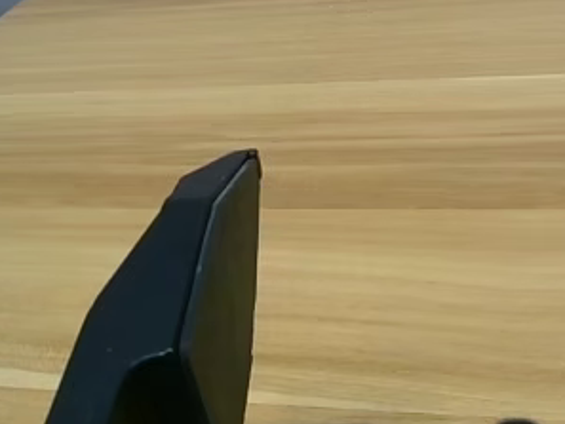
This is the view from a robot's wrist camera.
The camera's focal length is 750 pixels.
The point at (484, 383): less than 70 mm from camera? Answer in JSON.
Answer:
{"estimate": false}
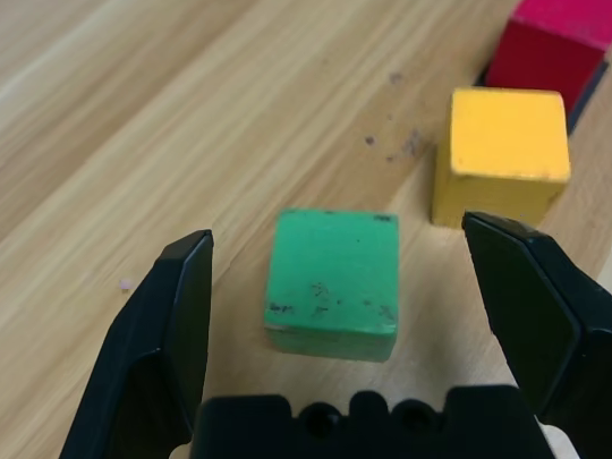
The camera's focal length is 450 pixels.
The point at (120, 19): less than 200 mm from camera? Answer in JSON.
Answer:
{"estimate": false}
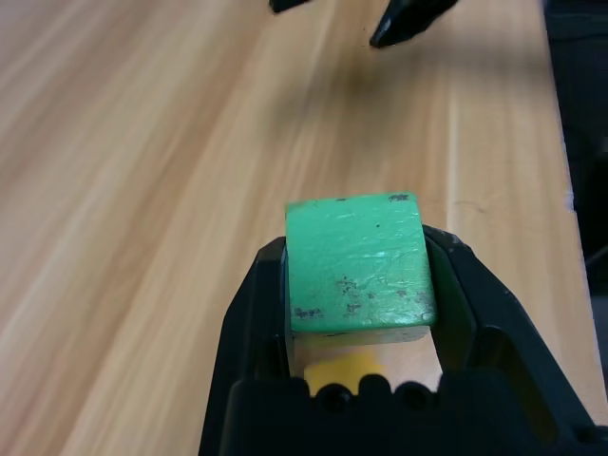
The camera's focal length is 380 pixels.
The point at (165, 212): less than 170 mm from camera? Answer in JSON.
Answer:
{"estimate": false}
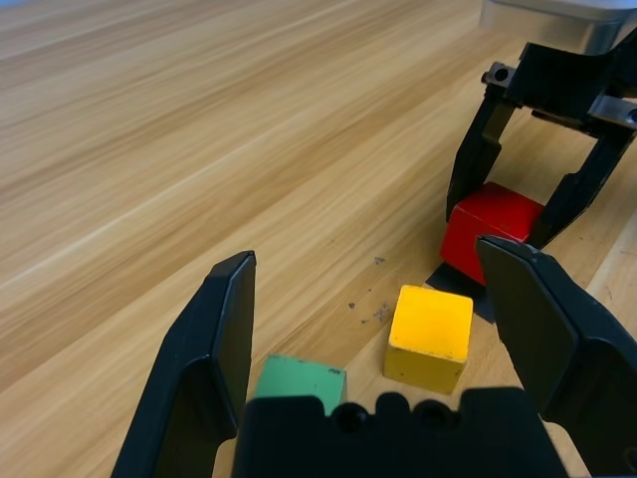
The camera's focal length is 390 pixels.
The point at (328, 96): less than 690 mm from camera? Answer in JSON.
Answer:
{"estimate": true}
